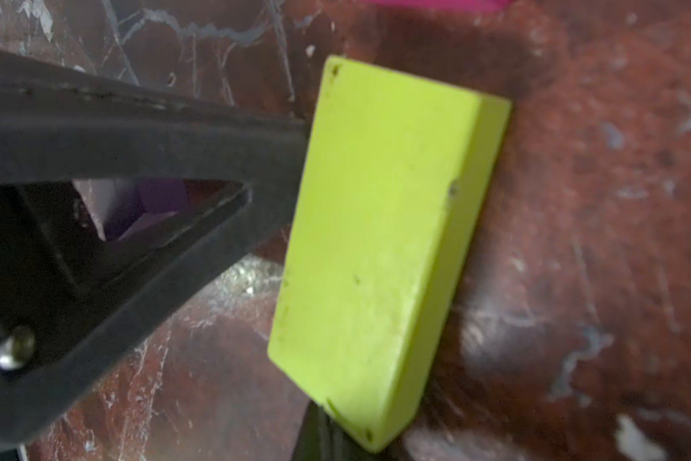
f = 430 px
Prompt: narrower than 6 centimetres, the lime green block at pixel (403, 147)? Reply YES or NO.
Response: YES.

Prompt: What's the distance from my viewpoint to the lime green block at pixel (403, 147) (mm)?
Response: 67 millimetres.

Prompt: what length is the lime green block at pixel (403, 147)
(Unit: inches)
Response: 2.3 inches.

